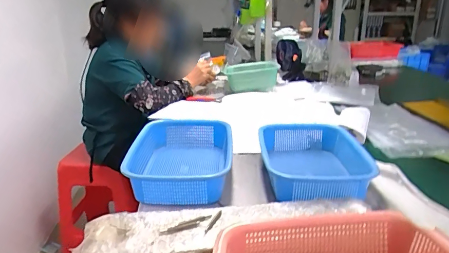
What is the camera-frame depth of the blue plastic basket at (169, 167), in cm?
76.7
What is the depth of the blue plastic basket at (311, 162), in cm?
76.0
